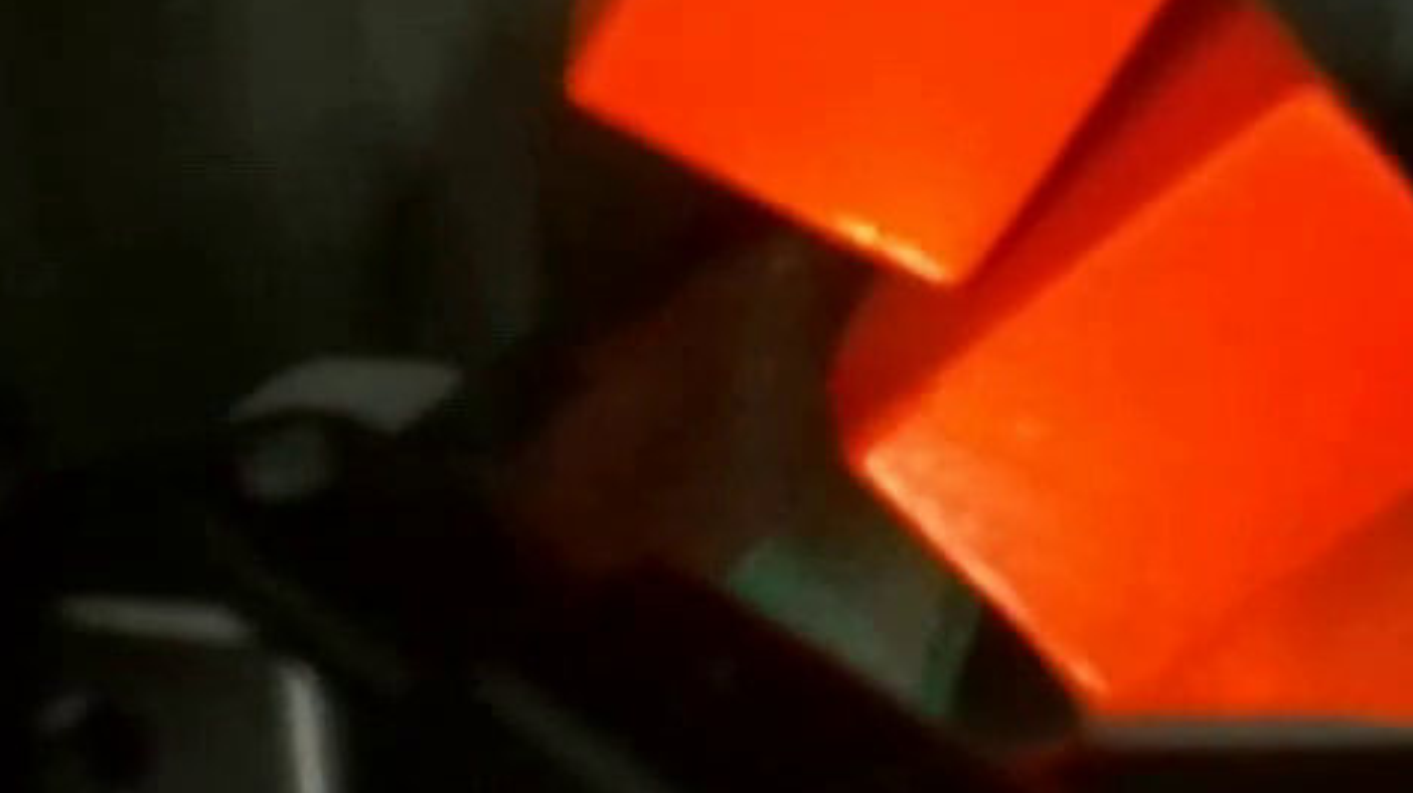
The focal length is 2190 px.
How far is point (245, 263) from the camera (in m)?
0.151
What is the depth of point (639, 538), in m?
0.107
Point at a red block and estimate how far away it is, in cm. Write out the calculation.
Location: (1143, 409)
Edges: (969, 579), (1390, 166)
Apparent span = sqrt((1390 - 969)^2 + (579 - 166)^2) = 590 px
True span: about 3.8 cm
Distance = focal length * true span / apparent span = 2190 * 3.8 / 590 = 14.1 cm
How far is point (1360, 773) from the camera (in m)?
0.092
